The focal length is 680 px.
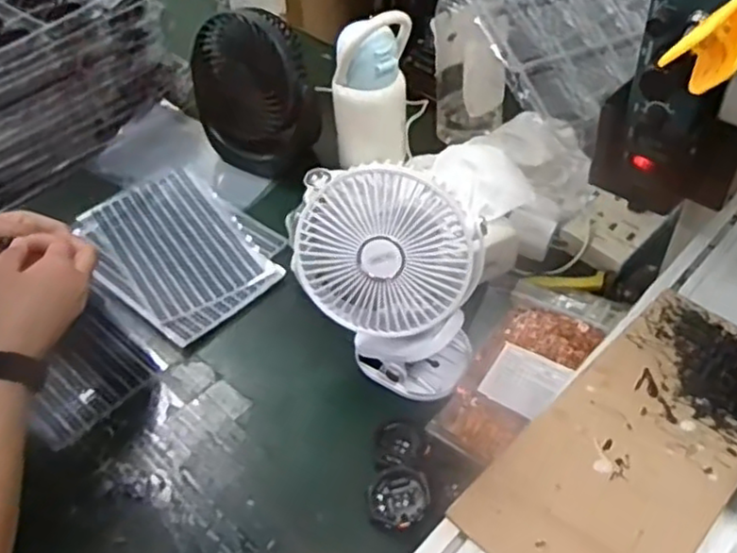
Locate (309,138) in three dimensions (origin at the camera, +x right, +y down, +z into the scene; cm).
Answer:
(-7.2, -17.0, 84.0)

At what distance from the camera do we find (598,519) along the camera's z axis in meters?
0.39

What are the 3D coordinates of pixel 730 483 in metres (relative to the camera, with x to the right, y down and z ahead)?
(0.215, 0.123, 0.396)

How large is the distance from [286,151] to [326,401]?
1.114 ft

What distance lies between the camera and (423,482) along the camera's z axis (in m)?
0.57

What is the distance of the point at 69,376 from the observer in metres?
0.65

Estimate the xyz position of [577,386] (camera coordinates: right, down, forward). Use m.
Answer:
(0.141, 0.074, 0.451)

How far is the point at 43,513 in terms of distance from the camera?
57.7 centimetres

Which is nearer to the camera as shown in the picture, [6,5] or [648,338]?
[648,338]

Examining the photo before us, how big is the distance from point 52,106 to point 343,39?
0.37 meters

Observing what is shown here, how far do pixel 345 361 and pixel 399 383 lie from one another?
61 millimetres

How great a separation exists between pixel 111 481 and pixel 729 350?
49.9cm

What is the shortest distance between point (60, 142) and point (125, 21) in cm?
17.1

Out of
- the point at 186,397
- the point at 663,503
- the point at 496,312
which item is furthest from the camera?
the point at 496,312

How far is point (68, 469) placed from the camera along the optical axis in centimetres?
59.9

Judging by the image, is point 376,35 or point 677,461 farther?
point 376,35

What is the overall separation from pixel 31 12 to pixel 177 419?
546 millimetres

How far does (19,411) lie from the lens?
529 millimetres

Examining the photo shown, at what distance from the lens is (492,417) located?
1.947 ft

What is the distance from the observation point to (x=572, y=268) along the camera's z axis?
0.70 m

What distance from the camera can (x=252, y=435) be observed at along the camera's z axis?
613 mm

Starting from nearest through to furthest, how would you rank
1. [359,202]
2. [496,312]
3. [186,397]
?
[359,202] < [186,397] < [496,312]

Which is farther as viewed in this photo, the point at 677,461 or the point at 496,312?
the point at 496,312
